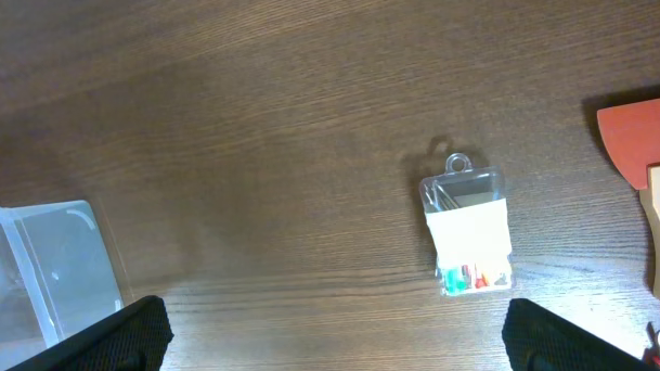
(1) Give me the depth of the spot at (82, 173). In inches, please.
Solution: 16.0 in
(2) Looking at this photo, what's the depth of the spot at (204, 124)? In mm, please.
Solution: 370 mm
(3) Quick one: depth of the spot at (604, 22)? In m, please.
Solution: 0.286 m
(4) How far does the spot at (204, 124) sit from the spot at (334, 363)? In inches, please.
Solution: 11.5 in
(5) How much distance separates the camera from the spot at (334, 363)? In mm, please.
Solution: 378 mm
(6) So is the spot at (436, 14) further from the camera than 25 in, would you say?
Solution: No
